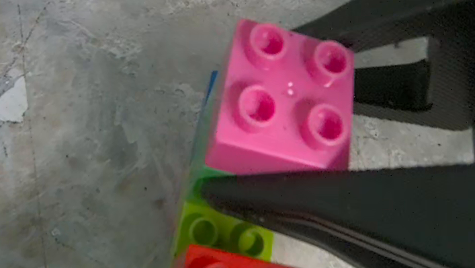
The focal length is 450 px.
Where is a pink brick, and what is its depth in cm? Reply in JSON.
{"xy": [282, 113], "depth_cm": 10.8}
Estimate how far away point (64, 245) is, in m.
0.186
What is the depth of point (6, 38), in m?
0.219
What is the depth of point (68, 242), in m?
0.187
